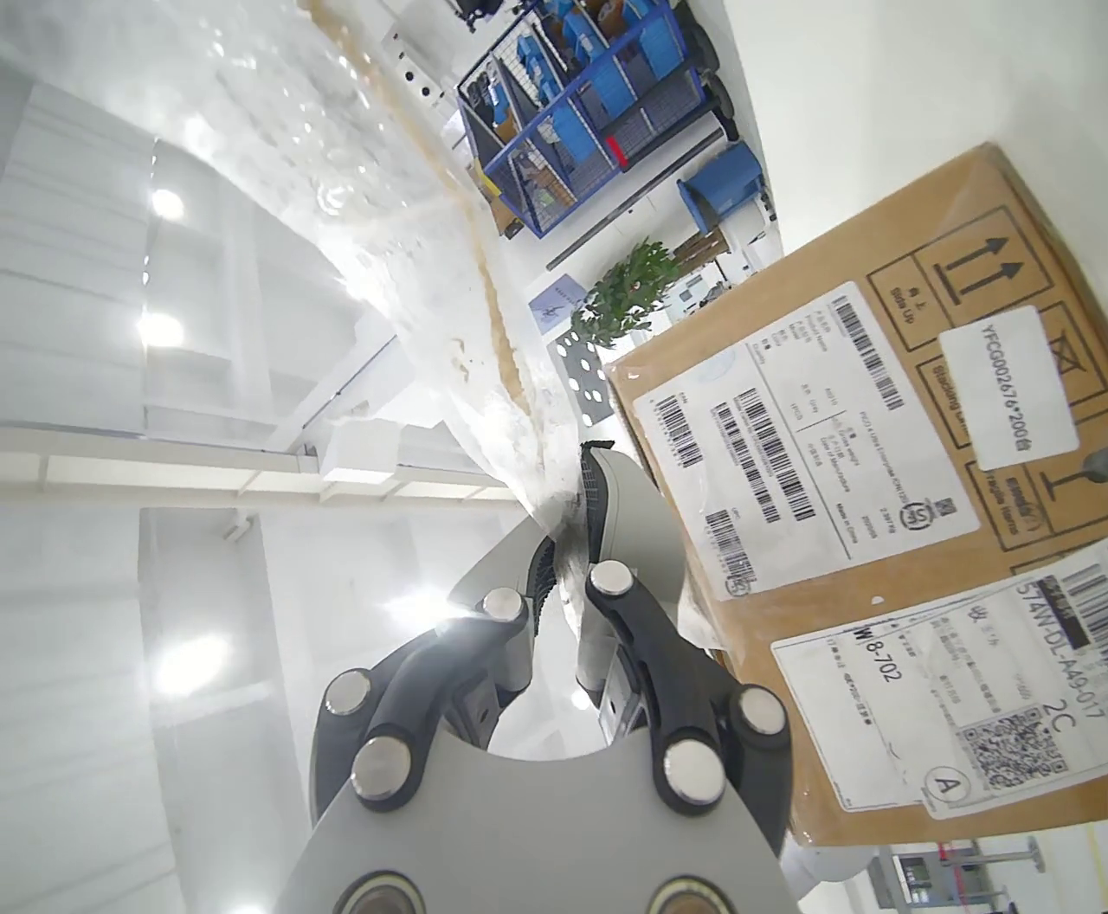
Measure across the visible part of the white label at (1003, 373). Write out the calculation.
Actual size ≈ 5.0 cm
Endpoints: (986, 317), (1031, 459)
Apparent size = sqrt((1031 - 986)^2 + (459 - 317)^2) = 149 px
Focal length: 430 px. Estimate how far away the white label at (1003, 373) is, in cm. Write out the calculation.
Distance = focal length * actual size / apparent size = 430 * 5.0 / 149 = 14.4 cm
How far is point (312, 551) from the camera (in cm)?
426.4
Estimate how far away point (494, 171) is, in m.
2.73
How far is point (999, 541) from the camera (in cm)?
13.7
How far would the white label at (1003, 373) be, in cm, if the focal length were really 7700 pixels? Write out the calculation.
Distance = focal length * actual size / apparent size = 7700 * 5.0 / 149 = 258.4 cm
